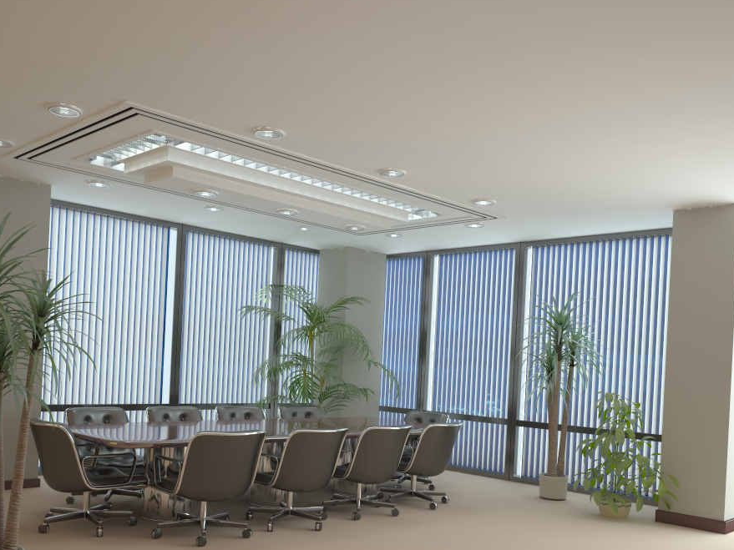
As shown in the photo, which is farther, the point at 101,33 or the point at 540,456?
the point at 540,456

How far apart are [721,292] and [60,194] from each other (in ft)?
22.0

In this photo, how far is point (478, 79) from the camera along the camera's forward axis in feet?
14.3

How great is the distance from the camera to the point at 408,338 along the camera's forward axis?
10771mm

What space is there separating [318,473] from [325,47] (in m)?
3.42

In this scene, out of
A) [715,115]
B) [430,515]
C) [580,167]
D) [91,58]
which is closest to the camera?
[91,58]

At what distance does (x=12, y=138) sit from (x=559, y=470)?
6.29 metres

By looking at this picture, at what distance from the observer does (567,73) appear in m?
4.22

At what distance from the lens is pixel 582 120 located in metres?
4.96

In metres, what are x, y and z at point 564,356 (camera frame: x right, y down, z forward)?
(2.17, 0.91, 8.14)

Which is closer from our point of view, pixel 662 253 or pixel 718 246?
pixel 718 246

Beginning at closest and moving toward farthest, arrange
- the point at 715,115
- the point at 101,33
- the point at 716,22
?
1. the point at 716,22
2. the point at 101,33
3. the point at 715,115

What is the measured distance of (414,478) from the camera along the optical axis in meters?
7.35

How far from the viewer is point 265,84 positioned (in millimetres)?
4554

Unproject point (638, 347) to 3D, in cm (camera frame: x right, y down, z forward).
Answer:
(309, 83, 845)

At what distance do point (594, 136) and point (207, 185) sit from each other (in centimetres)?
314

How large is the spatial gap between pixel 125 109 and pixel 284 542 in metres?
3.32

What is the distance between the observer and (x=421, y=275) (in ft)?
35.5

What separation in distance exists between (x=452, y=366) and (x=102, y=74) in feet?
22.2

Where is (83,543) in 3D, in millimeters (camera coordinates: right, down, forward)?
(-2055, 1935, 5077)

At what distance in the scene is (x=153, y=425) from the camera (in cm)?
652

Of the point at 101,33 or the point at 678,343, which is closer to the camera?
the point at 101,33

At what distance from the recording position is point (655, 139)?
5289mm
